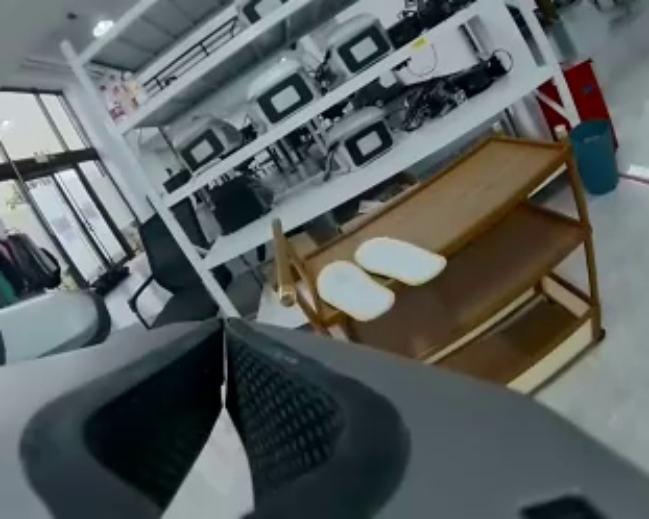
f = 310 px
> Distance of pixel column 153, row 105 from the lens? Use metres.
~1.12 m
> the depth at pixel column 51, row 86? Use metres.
~4.06 m
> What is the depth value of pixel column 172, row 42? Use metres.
~1.46 m
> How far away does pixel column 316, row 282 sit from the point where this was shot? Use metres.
~0.80 m
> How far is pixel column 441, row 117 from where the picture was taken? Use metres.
~1.54 m
